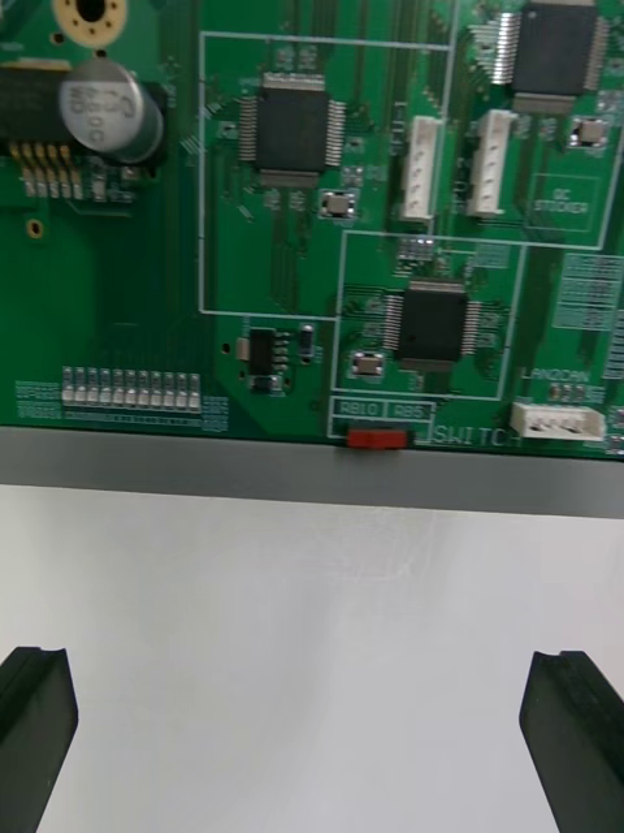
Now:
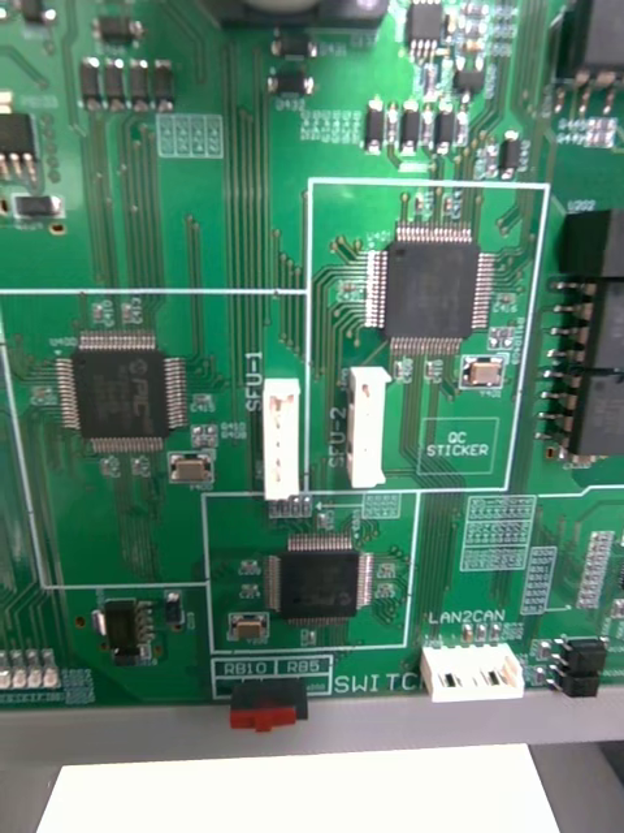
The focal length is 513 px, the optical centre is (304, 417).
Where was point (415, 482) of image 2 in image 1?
[522, 234]
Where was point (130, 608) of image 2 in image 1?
[270, 336]
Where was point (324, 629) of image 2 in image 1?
[430, 374]
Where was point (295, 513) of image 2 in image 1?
[419, 255]
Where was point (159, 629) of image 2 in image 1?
[291, 361]
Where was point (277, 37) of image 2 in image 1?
out of view
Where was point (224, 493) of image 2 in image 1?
[362, 232]
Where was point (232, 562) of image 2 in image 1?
[360, 300]
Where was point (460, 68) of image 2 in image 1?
out of view
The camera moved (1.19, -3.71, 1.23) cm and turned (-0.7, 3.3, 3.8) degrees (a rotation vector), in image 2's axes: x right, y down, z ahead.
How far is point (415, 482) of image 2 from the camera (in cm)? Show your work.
Match in image 1: (522, 234)
Lens distortion: small
Corrected for the turn = (522, 234) rotated by (0.7, -3.3, -3.8) degrees = (476, 218)
Shift in y = 218 - 482 = -264 px
Pixels from centre = 218 - 417 = -199 px
Depth = (focal length * move down - pixels from centre * move ahead) / shift = (513 * (-3.71) - (-199) * 1.23) / (-264) = (-1903.23 - (-244.77)) / (-264) = -1658.46 / (-264) = 6.3 cm
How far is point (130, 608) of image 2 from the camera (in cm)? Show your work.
Match in image 1: (270, 336)
Lens distortion: small
Corrected for the turn = (270, 336) rotated by (0.7, -3.3, -3.8) degrees = (235, 333)
Shift in y = 333 - 608 = -275 px
Pixels from centre = 333 - 417 = -84 px
Depth = (focal length * move down - pixels from centre * move ahead) / shift = (513 * (-3.71) - (-84) * 1.23) / (-275) = (-1903.23 - (-103.32)) / (-275) = -1799.91 / (-275) = 6.5 cm
